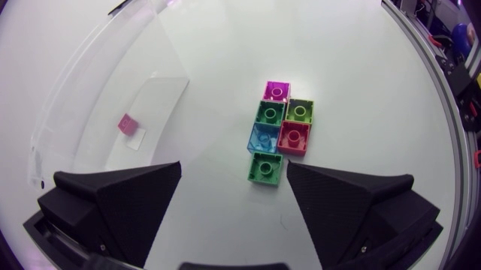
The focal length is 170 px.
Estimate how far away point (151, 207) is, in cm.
6.4
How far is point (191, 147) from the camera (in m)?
0.233
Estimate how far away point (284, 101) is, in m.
0.197
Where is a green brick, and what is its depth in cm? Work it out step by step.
Pixel: (266, 163)
Edges: (250, 166), (281, 170)
Apparent size = sqrt((281 - 250)**2 + (170 - 166)**2) = 31 px
Physical size ~ 3.3 cm
Depth = focal length * physical size / apparent size = 170 * 3.3 / 31 = 18.1 cm
